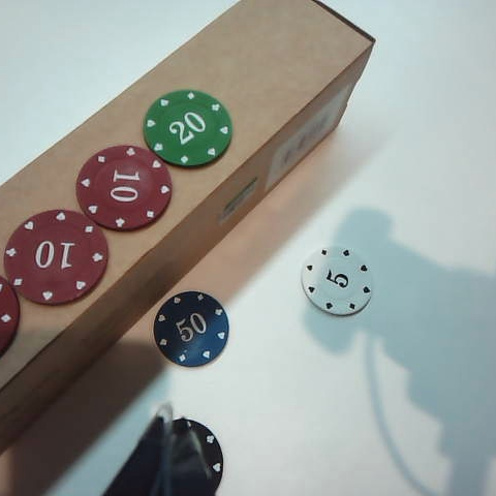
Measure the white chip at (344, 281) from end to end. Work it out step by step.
Real size ≈ 3.8 cm
Endpoints: (302, 281), (372, 281)
Size in the image = 372 - 302 = 70 px
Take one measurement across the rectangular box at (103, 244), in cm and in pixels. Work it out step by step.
Real size ≈ 8.6 cm
Endpoints: (27, 165), (157, 299)
Size in the image = √((157 - 27)² + (299 - 165)²) = 187 px
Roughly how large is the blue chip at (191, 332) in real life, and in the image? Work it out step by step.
Real size ≈ 3.8 cm
Endpoints: (191, 291), (191, 366)
Size in the image = 366 - 291 = 75 px
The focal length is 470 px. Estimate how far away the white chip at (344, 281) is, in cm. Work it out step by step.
Distance = focal length × real size / size in the image = 470 × 3.8 / 70 = 25.5 cm
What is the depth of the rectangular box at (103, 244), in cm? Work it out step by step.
Distance = focal length × real size / size in the image = 470 × 8.6 / 187 = 21.6 cm
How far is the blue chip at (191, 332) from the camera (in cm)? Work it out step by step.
Distance = focal length × real size / size in the image = 470 × 3.8 / 75 = 23.8 cm
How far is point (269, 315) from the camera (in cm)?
24.6
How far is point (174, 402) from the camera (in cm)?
22.9
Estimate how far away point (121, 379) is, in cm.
23.1
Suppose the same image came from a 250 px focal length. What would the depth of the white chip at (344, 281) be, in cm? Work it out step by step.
Distance = focal length × real size / size in the image = 250 × 3.8 / 70 = 13.6 cm
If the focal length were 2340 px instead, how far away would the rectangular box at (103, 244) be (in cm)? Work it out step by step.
Distance = focal length × real size / size in the image = 2340 × 8.6 / 187 = 107.6 cm
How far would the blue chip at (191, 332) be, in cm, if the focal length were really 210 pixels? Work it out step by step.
Distance = focal length × real size / size in the image = 210 × 3.8 / 75 = 10.6 cm
